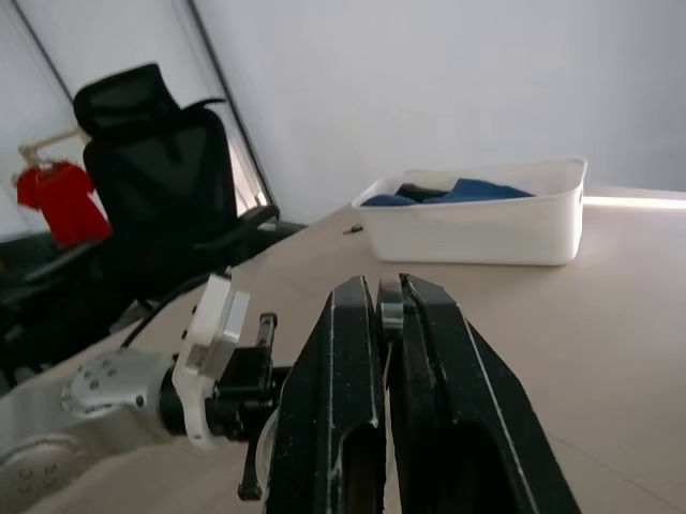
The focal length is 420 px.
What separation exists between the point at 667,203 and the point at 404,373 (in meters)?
0.586

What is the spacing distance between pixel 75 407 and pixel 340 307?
0.258 meters

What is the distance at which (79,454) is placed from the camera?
0.259 metres

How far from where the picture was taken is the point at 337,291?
0.083 metres

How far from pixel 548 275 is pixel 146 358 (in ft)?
1.309

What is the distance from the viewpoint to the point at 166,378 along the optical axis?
271mm

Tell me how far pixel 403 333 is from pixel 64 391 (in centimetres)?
28.2

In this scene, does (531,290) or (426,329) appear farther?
(531,290)

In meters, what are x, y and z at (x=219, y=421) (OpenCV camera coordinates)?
(-0.074, 0.103, 0.262)

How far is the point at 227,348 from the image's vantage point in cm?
27.0

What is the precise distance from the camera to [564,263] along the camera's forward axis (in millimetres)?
457

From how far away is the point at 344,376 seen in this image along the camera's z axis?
2.42 inches

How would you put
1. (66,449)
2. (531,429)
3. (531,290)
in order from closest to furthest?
(531,429)
(66,449)
(531,290)

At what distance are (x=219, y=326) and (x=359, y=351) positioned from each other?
0.217 metres

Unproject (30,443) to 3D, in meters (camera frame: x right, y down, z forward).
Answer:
(-0.180, 0.111, 0.245)

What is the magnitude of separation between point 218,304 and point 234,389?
5.4 centimetres

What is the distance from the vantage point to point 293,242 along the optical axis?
2.526 ft

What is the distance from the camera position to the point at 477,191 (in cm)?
51.0

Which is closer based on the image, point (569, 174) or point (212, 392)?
point (212, 392)

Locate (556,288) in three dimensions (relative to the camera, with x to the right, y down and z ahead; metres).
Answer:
(0.225, 0.034, 0.433)

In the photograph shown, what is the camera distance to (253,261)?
0.745 m

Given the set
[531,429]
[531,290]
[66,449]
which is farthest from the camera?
[531,290]

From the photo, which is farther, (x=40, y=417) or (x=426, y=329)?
(x=40, y=417)
